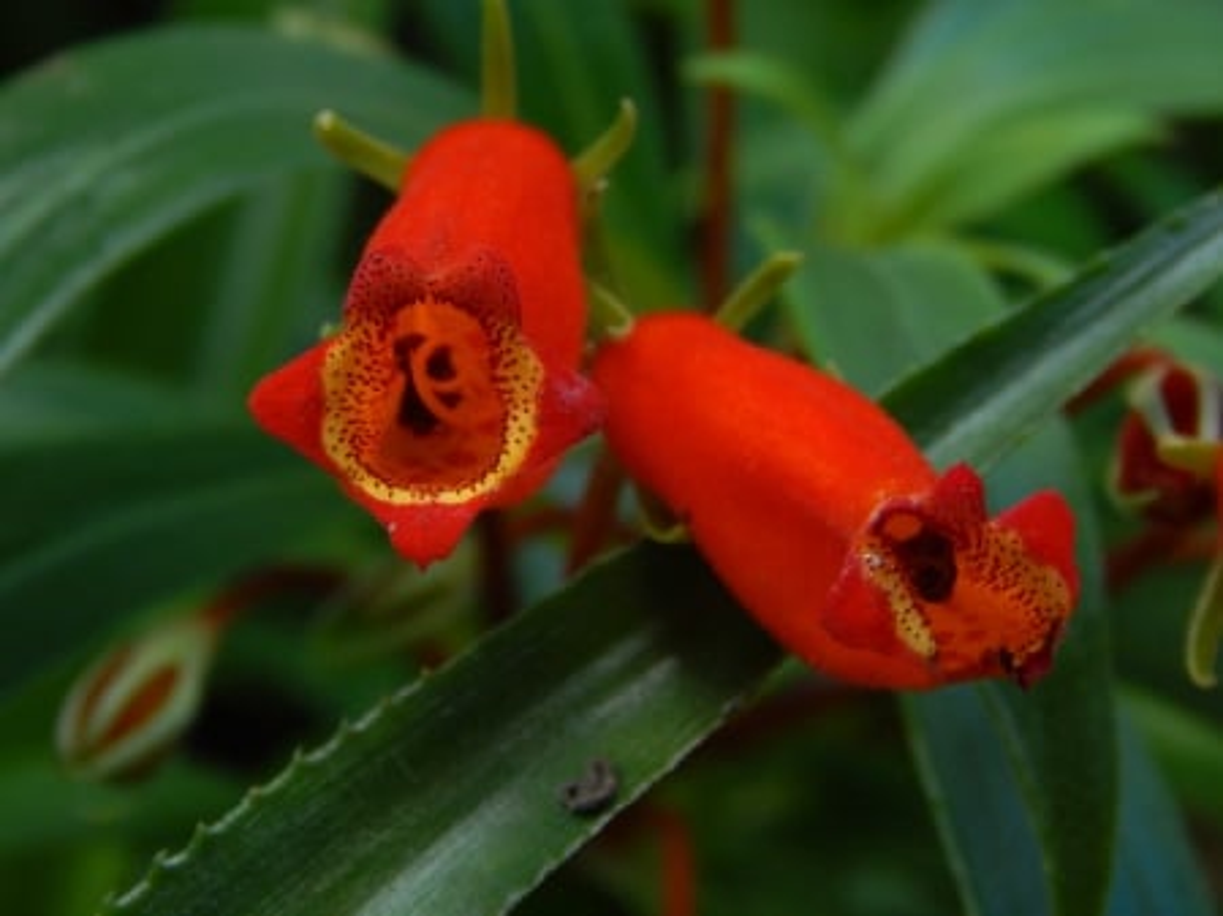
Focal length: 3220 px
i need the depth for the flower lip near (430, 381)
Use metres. That's 0.175 m.
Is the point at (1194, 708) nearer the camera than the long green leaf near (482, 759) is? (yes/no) No.
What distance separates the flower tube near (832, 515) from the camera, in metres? About 0.172 m from the camera.
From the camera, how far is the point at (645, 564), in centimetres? About 18.4 cm.
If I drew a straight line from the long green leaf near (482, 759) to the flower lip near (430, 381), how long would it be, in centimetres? I get 2.1 cm.
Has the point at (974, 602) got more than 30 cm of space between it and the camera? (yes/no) No.
